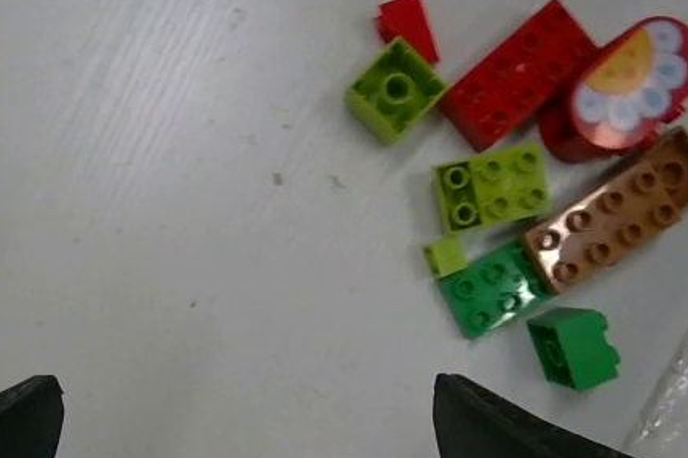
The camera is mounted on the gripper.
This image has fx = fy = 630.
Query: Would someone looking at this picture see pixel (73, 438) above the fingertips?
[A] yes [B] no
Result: [B]
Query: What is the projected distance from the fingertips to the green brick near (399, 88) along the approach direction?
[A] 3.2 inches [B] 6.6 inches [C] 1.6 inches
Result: [B]
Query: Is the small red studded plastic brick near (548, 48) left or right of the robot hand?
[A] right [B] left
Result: [A]
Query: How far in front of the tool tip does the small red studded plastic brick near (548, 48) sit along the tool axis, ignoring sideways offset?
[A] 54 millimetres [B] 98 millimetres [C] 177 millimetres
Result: [C]
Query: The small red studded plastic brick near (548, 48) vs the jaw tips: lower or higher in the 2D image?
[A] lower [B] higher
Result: [B]
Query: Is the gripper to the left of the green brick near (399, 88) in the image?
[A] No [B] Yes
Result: [B]
